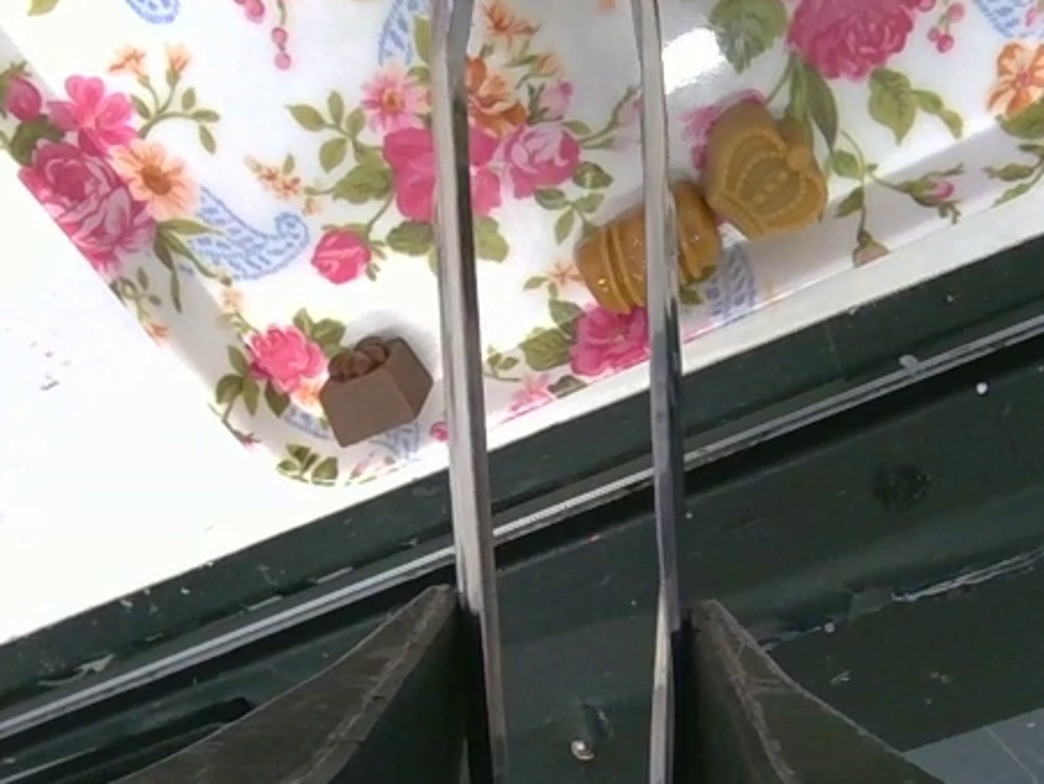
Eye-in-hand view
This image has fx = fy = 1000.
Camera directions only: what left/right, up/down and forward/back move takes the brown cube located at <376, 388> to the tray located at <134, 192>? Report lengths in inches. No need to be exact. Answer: 2 left, 2 up, 0 back
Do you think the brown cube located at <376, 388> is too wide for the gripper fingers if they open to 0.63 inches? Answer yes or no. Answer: Yes
